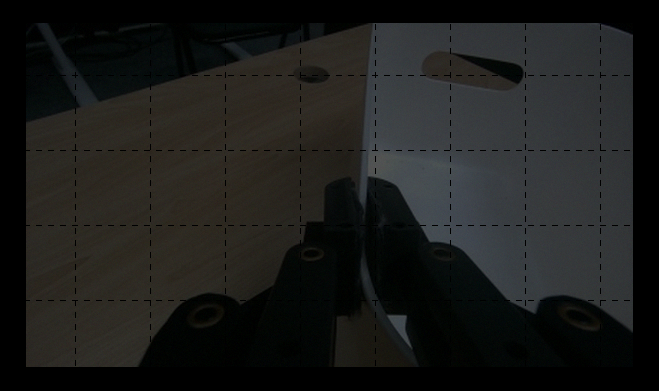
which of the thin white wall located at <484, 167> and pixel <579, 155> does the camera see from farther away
The thin white wall located at <484, 167>
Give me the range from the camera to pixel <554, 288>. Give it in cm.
22.4 cm
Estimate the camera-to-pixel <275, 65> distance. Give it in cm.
43.9 cm
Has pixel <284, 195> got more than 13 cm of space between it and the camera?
Yes
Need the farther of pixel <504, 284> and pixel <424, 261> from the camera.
Pixel <504, 284>
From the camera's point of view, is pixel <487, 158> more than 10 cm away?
Yes
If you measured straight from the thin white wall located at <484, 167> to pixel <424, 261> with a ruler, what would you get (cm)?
26.6 cm
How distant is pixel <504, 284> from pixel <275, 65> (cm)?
38.6 cm
